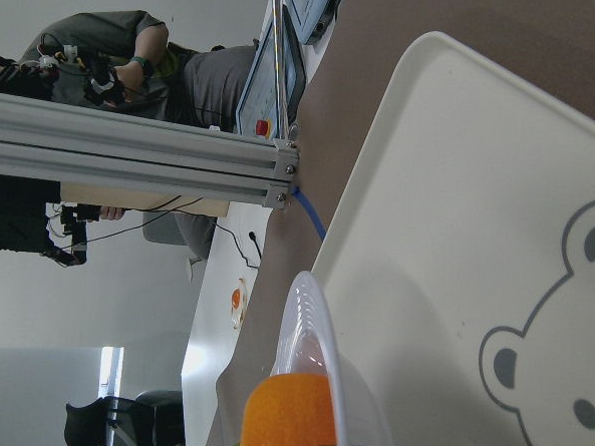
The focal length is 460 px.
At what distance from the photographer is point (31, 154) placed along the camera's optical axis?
38.8 centimetres

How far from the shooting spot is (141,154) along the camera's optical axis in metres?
0.416

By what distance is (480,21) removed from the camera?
0.816ft

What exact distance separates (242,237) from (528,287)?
0.872 meters

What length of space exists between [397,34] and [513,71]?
12.2 centimetres

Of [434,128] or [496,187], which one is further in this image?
[434,128]

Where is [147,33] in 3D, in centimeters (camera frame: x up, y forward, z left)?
(57.1, 139.3, 44.9)

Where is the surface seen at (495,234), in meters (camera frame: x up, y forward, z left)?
(-0.005, 0.223, -0.096)

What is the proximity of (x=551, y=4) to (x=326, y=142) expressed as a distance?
0.231 meters

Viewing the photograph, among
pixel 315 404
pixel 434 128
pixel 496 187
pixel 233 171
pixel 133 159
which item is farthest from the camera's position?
pixel 233 171

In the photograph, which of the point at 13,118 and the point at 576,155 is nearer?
the point at 576,155

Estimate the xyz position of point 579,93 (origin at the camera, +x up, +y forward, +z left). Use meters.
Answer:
(0.054, 0.190, -0.117)

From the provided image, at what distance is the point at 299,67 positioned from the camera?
75.8cm

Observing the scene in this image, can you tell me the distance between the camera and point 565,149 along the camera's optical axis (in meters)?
0.192

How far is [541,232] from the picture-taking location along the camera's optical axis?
19.8 centimetres

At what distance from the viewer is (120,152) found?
1.342 ft

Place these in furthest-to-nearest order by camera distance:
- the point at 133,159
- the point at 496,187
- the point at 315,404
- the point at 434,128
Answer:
1. the point at 133,159
2. the point at 434,128
3. the point at 496,187
4. the point at 315,404

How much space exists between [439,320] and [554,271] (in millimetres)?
76

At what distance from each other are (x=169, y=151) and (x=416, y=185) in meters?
0.241

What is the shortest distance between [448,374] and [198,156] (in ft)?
0.973

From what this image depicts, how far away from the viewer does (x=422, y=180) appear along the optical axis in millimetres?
280

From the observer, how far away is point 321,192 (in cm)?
41.8

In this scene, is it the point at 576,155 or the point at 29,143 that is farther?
the point at 29,143
